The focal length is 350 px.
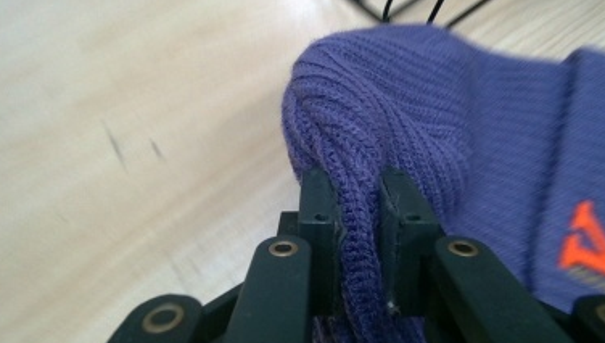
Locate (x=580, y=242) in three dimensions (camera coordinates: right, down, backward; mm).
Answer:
(100, 25, -120)

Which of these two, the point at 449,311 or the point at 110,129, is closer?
the point at 449,311

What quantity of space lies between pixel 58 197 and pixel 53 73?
0.100 m

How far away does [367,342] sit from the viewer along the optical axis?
0.282 feet

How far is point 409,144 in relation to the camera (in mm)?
116

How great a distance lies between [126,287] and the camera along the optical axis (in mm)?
179

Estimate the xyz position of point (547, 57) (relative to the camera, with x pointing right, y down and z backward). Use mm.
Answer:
(150, -70, -206)

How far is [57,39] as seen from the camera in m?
0.266

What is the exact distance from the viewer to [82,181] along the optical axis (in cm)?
21.0

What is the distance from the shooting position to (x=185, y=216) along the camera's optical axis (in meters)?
0.192

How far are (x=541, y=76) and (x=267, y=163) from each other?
15.4cm

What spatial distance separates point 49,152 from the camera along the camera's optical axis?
222 mm

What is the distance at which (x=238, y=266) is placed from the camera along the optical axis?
0.176 m

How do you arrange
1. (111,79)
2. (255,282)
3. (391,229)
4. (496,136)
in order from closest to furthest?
(255,282) < (391,229) < (496,136) < (111,79)

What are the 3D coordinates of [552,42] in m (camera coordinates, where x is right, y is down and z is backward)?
(0.156, -0.080, -0.210)

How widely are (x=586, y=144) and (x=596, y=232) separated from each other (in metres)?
0.053

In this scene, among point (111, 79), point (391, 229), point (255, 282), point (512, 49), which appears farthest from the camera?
point (111, 79)

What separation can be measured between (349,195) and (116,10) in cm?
26.9

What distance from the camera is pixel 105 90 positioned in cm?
23.8

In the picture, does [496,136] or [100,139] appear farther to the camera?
[100,139]

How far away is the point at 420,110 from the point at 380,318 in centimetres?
7.9

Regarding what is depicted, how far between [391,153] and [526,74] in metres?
0.124
